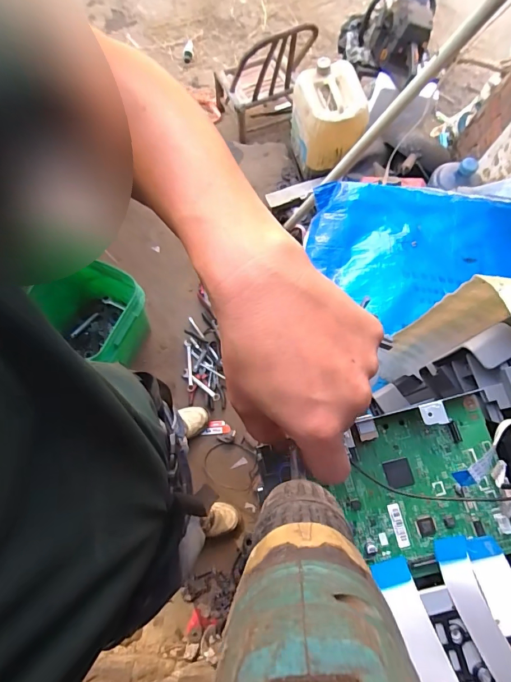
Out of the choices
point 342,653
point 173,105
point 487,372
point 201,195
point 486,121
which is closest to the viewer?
point 342,653

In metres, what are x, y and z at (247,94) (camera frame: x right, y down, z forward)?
(-0.036, -1.087, 1.734)

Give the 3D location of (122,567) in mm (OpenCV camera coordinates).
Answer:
(-121, 208, 360)

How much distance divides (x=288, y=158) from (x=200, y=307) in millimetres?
757

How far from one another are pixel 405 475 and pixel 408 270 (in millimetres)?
485

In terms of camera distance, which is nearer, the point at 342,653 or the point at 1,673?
the point at 342,653

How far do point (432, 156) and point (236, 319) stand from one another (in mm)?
1596

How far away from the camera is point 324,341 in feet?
0.666

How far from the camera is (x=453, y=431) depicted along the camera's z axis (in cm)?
26.9

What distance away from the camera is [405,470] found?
0.865ft

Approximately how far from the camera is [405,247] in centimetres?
68.1

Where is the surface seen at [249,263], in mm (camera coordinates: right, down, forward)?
(-3, -40, 202)

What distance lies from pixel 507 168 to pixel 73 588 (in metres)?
1.509

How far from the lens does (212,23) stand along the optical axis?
2.159 metres

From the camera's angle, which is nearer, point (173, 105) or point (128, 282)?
point (173, 105)

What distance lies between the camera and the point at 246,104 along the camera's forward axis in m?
1.715

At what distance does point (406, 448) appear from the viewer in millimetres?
269

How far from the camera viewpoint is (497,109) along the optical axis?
1.352 meters

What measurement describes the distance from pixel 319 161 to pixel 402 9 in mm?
574

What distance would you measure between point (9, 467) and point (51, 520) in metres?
0.060

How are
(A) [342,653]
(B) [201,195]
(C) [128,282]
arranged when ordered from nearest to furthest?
(A) [342,653] → (B) [201,195] → (C) [128,282]

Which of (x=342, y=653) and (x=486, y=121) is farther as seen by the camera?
(x=486, y=121)

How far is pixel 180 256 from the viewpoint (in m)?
1.551
